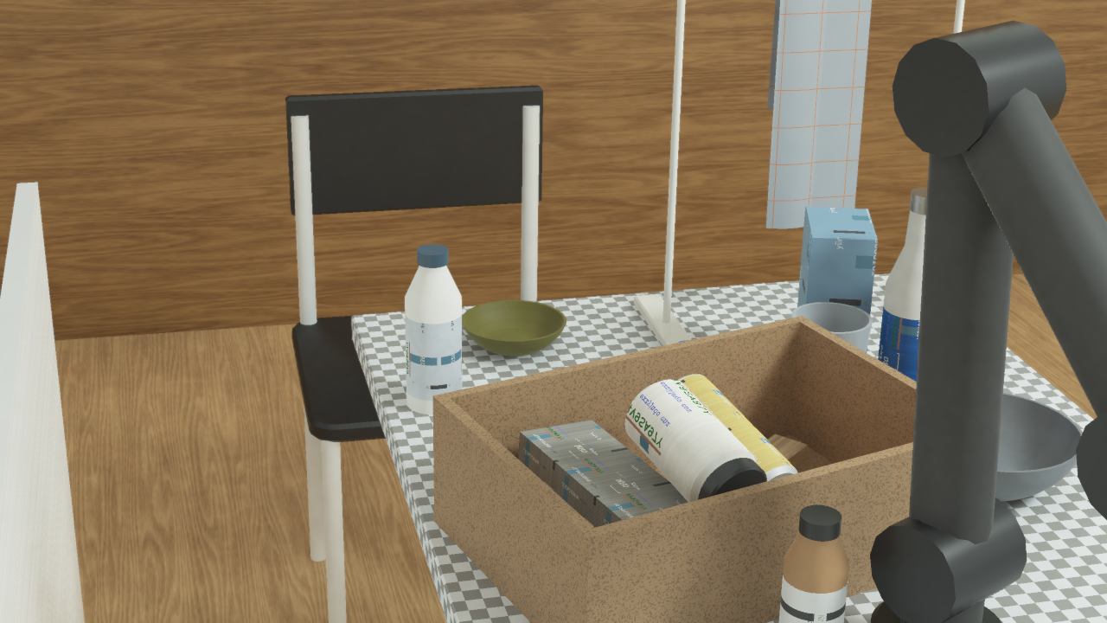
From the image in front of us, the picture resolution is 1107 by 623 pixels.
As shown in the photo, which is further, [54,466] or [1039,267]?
[54,466]

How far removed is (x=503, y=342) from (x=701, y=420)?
459 mm

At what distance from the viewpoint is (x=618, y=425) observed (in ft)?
4.907

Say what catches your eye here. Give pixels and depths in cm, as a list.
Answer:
- bowl (514, 326): 182.0 cm
- jar (689, 442): 129.0 cm

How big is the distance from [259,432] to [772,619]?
2296 millimetres

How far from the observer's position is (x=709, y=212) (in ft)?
13.506

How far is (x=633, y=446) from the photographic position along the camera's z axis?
151.2cm

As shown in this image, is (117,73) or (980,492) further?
(117,73)

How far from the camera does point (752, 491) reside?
125.8 cm

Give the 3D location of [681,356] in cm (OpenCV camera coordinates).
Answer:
(11.5, 4.0, 150.3)

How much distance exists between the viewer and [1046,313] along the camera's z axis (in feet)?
3.404

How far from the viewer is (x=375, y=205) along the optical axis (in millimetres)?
2791

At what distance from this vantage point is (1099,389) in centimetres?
99.9

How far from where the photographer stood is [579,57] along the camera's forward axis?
12.773ft

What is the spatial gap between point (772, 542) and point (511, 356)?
542 mm

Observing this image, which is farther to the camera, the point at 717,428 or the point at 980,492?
the point at 717,428

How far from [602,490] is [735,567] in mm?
125

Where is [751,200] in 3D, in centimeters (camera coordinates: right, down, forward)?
(48.7, -27.3, 412.9)
